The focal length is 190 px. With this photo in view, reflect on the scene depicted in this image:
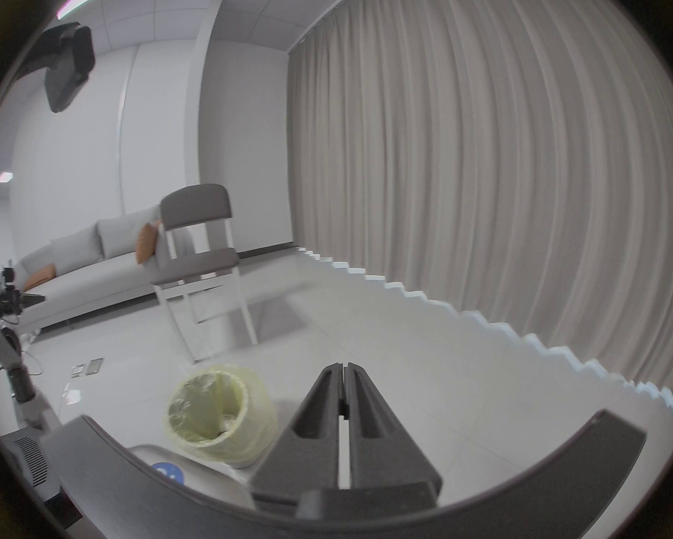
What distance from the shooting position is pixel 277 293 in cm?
138.5

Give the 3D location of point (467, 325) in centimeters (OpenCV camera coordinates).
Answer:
(73.7, 31.7, 90.1)

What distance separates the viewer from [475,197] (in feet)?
2.610

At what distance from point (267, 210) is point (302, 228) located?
1.684 ft

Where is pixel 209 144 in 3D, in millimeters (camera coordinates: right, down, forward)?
(-1426, -1387, 1626)

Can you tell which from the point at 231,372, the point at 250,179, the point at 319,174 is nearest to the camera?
the point at 231,372

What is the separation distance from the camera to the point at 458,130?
0.766m

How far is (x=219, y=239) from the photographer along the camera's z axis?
1999 millimetres

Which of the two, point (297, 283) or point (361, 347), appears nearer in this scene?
point (361, 347)

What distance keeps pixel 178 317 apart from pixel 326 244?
1501 mm

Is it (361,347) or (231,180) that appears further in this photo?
(231,180)

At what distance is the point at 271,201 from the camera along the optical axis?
228.2 centimetres

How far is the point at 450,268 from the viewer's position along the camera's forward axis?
1.026 meters

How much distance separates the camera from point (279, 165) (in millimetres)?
2200

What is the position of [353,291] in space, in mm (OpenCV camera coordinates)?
(125, 160, 1385)

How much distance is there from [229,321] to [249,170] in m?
1.814

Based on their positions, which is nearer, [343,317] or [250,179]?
[343,317]

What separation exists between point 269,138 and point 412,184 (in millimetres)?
1963

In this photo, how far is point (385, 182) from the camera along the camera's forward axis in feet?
4.249

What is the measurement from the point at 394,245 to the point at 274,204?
67.41 inches

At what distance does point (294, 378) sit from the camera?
27.14 inches

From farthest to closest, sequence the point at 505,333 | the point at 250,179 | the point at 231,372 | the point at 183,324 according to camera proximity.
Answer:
the point at 250,179 → the point at 183,324 → the point at 505,333 → the point at 231,372

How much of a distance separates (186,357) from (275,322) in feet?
1.709
